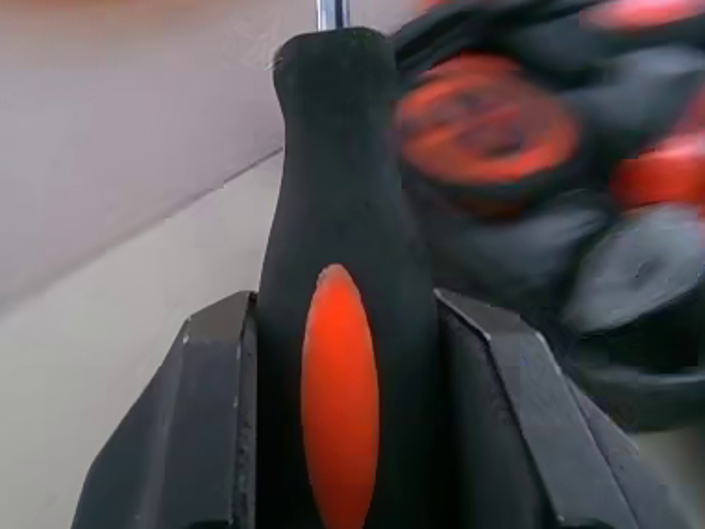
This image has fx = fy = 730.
Operator: Give the depth of the surface at column 548, row 23 relative to the camera.
Robot: 9.8 in
Operator: Give the depth of the surface at column 339, row 137 relative to the camera.
Robot: 3.5 in
Operator: Give the depth of the surface at column 630, row 256 relative to the camera.
Robot: 7.4 in
